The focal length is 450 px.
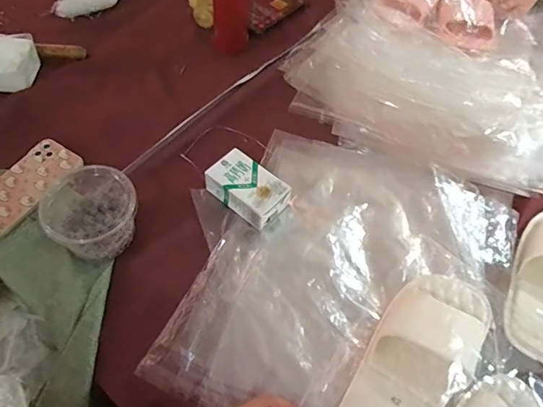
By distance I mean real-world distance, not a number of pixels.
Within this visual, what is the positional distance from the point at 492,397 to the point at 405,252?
0.607 feet

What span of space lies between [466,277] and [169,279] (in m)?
0.366

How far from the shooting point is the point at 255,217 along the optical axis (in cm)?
59.9

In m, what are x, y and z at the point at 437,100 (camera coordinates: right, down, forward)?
(0.242, -0.150, 0.678)

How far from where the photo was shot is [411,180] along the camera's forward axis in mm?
656

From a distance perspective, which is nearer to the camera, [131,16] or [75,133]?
[75,133]

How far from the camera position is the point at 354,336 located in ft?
1.704

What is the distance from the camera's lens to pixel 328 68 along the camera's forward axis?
74.7 centimetres

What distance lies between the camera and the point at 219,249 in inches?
23.30

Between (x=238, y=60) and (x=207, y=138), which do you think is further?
(x=238, y=60)

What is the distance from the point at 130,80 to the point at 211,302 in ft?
1.453

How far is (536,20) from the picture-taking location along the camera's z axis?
83.4 centimetres

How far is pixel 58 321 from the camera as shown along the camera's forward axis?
52.2cm

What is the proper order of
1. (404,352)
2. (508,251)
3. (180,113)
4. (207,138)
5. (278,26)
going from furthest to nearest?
1. (278,26)
2. (180,113)
3. (207,138)
4. (508,251)
5. (404,352)

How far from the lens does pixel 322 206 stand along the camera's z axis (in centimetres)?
64.1

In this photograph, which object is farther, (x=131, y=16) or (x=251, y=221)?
(x=131, y=16)

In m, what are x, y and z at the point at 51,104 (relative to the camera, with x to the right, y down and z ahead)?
(-0.362, -0.162, 0.727)

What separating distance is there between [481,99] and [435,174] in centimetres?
13.0

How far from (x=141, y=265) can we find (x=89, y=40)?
1.583 feet

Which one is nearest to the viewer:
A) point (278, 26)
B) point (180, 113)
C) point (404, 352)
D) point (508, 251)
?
point (404, 352)

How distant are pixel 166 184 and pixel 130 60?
278 millimetres

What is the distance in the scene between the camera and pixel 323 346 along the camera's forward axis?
520 mm

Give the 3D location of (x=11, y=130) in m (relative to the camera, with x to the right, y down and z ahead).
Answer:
(-0.410, -0.116, 0.692)
